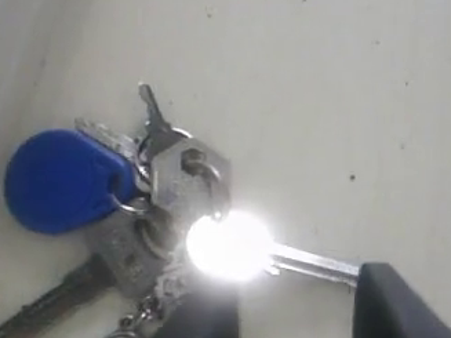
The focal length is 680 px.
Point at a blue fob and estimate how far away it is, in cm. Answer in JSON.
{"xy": [61, 181], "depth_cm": 20.0}
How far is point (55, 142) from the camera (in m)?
0.20
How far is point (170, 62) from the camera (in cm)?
21.5
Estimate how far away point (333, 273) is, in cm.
19.4
